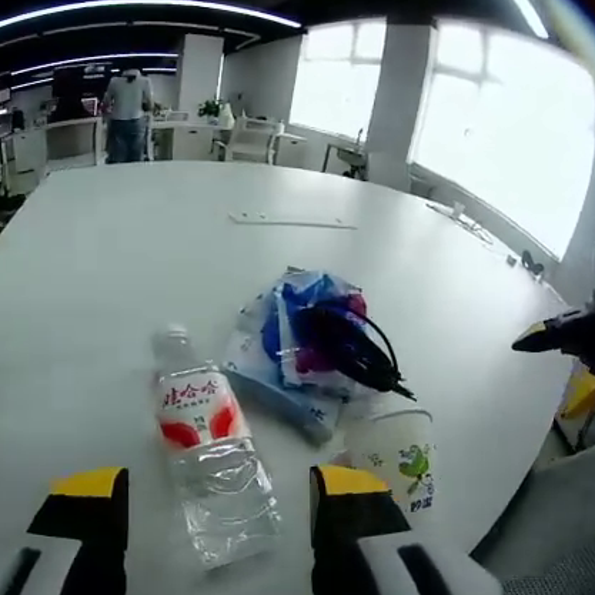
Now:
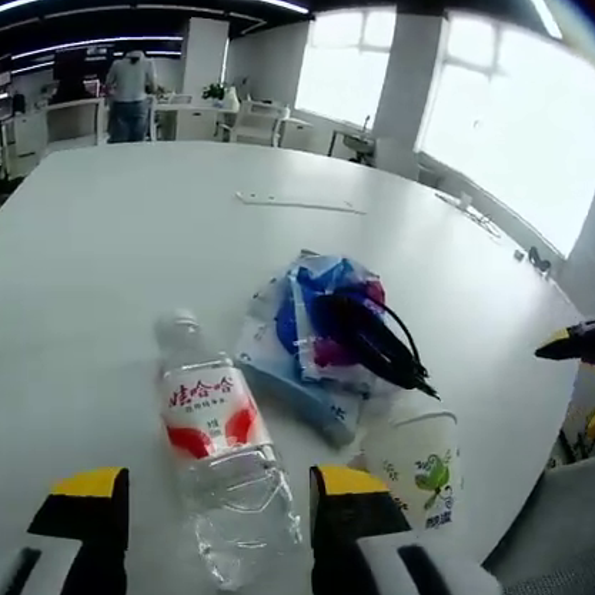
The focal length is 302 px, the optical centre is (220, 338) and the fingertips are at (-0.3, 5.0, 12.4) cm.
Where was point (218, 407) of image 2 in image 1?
[204, 406]
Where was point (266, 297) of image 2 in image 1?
[252, 312]
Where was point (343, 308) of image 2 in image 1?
[322, 321]
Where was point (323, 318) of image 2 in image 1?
[304, 330]
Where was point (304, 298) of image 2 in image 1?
[288, 312]
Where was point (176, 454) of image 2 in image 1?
[168, 446]
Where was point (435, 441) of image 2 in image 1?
[410, 435]
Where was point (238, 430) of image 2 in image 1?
[221, 424]
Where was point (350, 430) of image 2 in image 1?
[328, 428]
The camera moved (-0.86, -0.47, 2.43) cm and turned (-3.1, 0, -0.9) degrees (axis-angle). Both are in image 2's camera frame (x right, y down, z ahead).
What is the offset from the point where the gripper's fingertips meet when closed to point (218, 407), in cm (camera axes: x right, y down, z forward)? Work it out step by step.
Same point in image 1: (204, 406)
Lens distortion: small
Without the rotation = (204, 406) rotated by (3.1, 0, 0.9) degrees = (203, 389)
Parallax in y = 389 - 407 = -18 px
Pixels from centre = 389 - 338 = 51 px
Depth = (focal length · move down - pixels from centre · move ahead) / parallax = (302 · (-0.47) - 51 · 2.43) / (-18) = (-141.94 - 123.93) / (-18) = -265.87 / (-18) = 14.8 cm
Right of the camera = (x - centre x) · depth / focal length = (218 - 220) · 14.8 / 302 = -0.1 cm
Down from the camera = (y - centre y) · depth / focal length = (407 - 338) · 14.8 / 302 = 3.4 cm
From the fingertips = (right, down, depth) - fingertips = (-0.1, 3.4, 14.8) - (-0.3, 5.0, 12.4) = (0.2, -1.6, 2.4) cm
Would the fingertips close on that exact spot? no
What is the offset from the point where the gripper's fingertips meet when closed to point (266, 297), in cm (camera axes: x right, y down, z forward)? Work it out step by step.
Same point in image 1: (252, 312)
Lens distortion: small
Without the rotation = (252, 312) rotated by (3.1, 0, 0.9) degrees = (253, 296)
Parallax in x = 253 - 266 = -13 px
Pixels from centre = 253 - 220 = 33 px
Depth = (focal length · move right - pixels from centre · move ahead) / parallax = (302 · (-0.86) - 33 · 2.43) / (-13) = (-259.72 - 80.19) / (-13) = -339.91 / (-13) = 26.1 cm
Right of the camera = (x - centre x) · depth / focal length = (266 - 220) · 26.1 / 302 = 4.0 cm
Down from the camera = (y - centre y) · depth / focal length = (297 - 338) · 26.1 / 302 = -3.5 cm
From the fingertips = (right, down, depth) - fingertips = (4.0, -3.5, 26.1) - (-0.3, 5.0, 12.4) = (4.3, -8.5, 13.7) cm
Would the fingertips close on that exact spot? no
